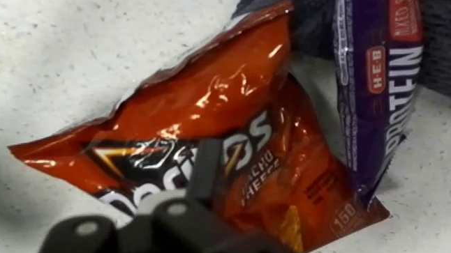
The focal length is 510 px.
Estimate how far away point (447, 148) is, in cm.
27.2
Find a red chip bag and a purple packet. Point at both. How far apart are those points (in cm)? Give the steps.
Red chip bag: at (228, 95), depth ≈ 19.6 cm
Purple packet: at (377, 20), depth ≈ 18.6 cm
Gap in the image plane ≈ 6.1 cm
Depth gap = 19.6 - 18.6 = 1.0 cm
Straight-line distance = sqrt(gap in the image plane^2 + depth gap^2) = sqrt(6.1^2 + 1.0^2) = 6.2 cm
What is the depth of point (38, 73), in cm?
25.4
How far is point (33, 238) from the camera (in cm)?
33.4
